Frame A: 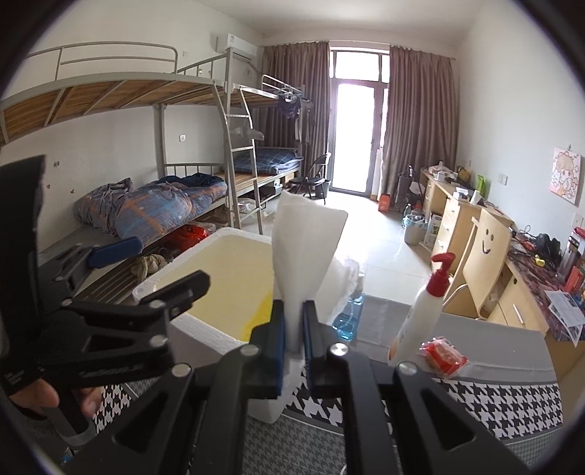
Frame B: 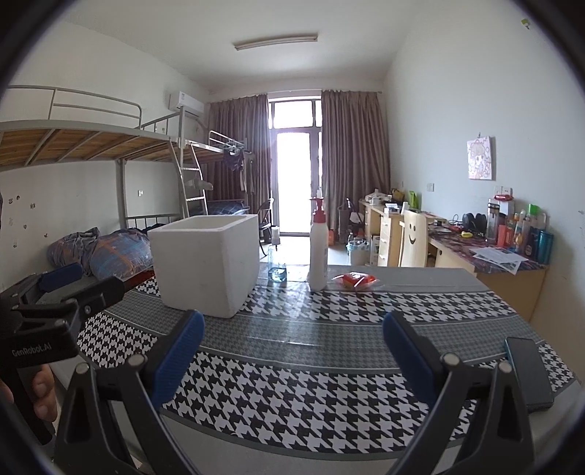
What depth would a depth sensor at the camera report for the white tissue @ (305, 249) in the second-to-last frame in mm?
138

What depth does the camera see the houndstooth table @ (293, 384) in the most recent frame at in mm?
235

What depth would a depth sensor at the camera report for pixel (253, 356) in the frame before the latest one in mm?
78

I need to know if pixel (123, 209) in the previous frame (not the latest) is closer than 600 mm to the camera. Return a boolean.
false

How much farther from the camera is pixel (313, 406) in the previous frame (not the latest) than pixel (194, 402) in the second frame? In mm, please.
47

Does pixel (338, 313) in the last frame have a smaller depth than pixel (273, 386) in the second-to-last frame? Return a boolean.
false

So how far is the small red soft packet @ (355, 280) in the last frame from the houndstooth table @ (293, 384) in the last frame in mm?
291

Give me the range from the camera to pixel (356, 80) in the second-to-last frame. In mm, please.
2757

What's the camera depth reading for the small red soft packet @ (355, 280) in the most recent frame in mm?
475

